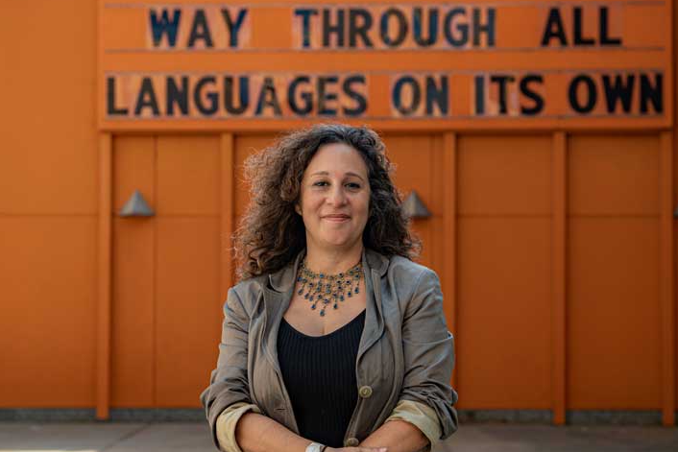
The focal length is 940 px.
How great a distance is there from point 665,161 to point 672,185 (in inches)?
12.2

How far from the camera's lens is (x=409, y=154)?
460 inches

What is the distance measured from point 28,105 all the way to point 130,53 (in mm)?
1442

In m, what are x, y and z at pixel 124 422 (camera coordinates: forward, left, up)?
(11.48, 2.61, -2.40)

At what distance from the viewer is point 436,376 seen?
97.3 inches

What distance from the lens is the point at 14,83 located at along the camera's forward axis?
38.9ft

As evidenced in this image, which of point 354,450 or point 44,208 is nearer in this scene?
point 354,450

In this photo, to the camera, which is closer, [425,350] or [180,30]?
[425,350]

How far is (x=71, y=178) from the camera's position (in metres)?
11.8

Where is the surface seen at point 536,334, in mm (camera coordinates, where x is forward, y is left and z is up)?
(11477, -2417, -1329)

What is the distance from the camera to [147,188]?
1177cm

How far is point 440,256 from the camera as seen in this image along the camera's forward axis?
456 inches

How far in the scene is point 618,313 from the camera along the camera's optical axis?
11.5 m

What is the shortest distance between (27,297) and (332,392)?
9956 millimetres

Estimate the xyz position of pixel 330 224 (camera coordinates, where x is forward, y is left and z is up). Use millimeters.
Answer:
(2597, 22, 5)

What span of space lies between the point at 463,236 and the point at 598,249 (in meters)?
1.67

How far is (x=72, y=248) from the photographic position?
11701 millimetres

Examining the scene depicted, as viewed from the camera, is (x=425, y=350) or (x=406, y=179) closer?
(x=425, y=350)

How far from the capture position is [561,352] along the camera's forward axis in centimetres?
1131

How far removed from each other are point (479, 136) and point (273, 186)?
9.20 meters

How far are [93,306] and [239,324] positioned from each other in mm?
9482
